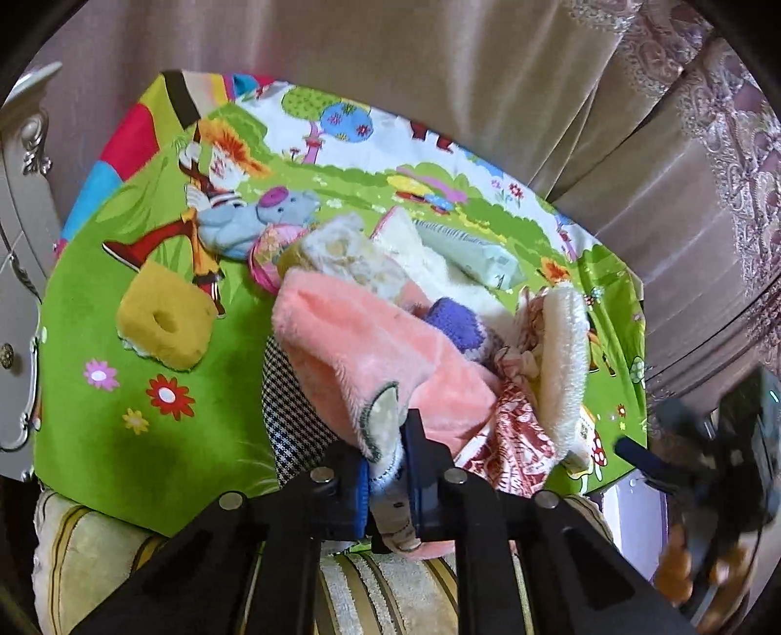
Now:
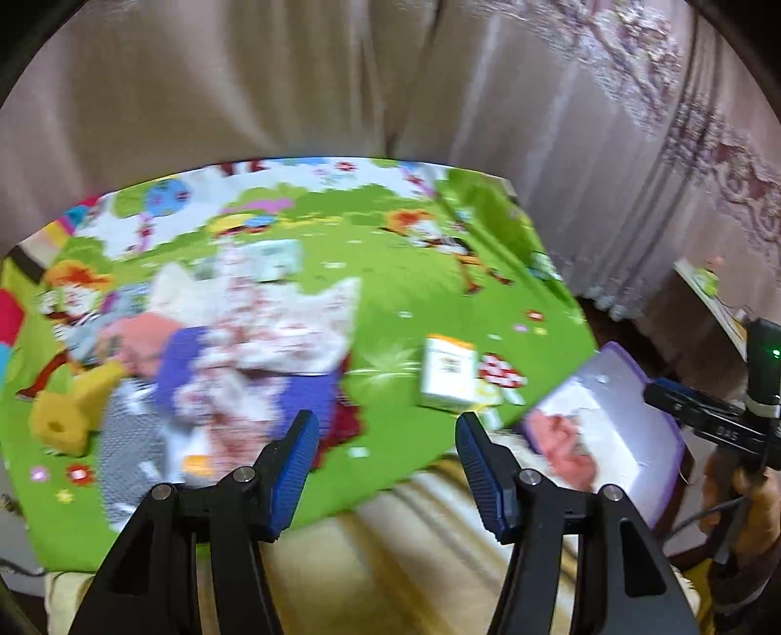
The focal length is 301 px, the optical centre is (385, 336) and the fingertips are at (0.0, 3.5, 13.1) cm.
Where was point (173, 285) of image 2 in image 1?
[407, 236]
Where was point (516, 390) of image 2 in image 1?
[600, 467]
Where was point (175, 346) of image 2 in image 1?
[453, 324]
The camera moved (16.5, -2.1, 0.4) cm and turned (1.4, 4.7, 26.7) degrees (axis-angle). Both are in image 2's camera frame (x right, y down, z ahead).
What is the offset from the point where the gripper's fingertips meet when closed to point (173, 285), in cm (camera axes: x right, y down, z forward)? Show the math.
Match in image 1: (407, 236)
Lens distortion: too large to triangulate
Depth by eye ≈ 23.4 cm
Right of the camera ≈ -20.5 cm
Down from the camera ≈ -4.9 cm
From the fingertips = (right, down, depth) − fingertips = (-20.5, -4.9, 23.4) − (0.0, 3.5, 13.1) = (-20.5, -8.4, 10.3) cm
Between the fingers? no
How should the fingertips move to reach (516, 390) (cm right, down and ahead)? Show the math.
Match in image 1: (600, 467)
Lens distortion: too large to triangulate
Depth by eye ≈ 31.7 cm
Right of the camera ≈ 15.0 cm
Down from the camera ≈ 6.1 cm
From the fingertips = (right, down, depth) − fingertips = (15.0, 6.1, 31.7) − (0.0, 3.5, 13.1) = (15.0, 2.6, 18.6) cm
Between the fingers? no
